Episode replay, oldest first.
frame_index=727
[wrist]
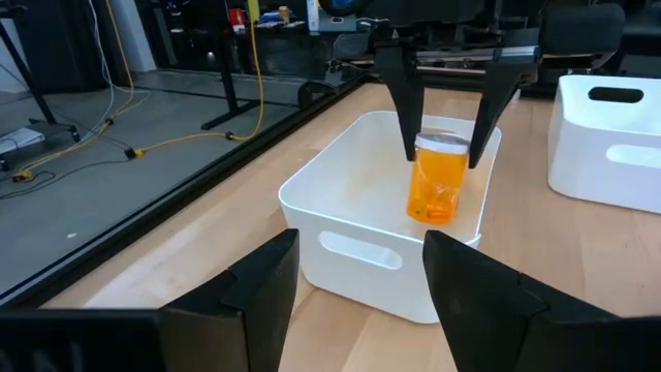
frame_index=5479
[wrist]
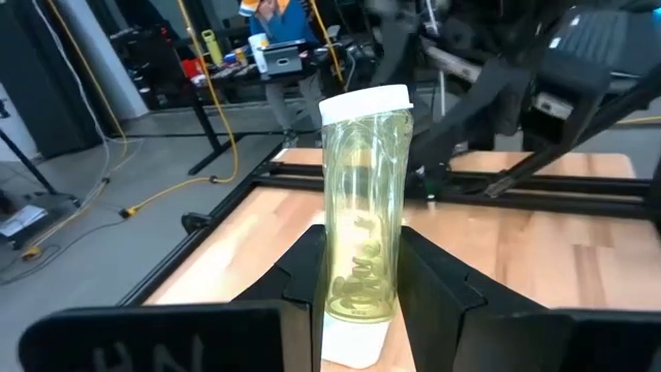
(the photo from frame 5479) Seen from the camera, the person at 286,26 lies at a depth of 2.51 meters.
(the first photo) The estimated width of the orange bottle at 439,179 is 0.04 meters.
